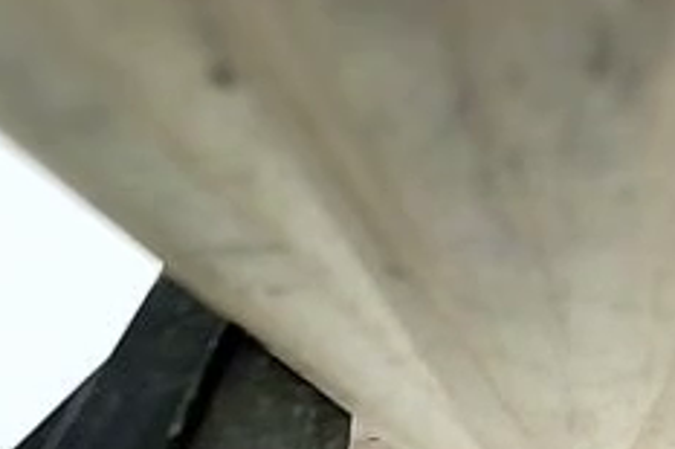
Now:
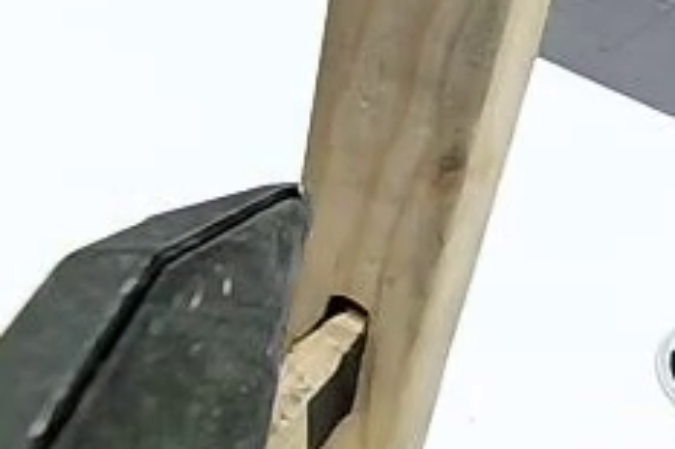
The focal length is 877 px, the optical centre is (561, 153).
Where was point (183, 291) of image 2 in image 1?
on the gripper
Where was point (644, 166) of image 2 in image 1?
out of view
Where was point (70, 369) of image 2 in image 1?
on the gripper
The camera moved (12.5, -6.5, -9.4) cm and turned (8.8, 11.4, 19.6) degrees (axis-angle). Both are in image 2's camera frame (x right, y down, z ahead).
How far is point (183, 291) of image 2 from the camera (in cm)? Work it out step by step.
Match in image 1: it moves with the camera, so can't triangulate
Depth ~ 7.3 cm
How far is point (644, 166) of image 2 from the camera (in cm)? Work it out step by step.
Match in image 1: out of view, so can't triangulate
Depth ~ 45.5 cm
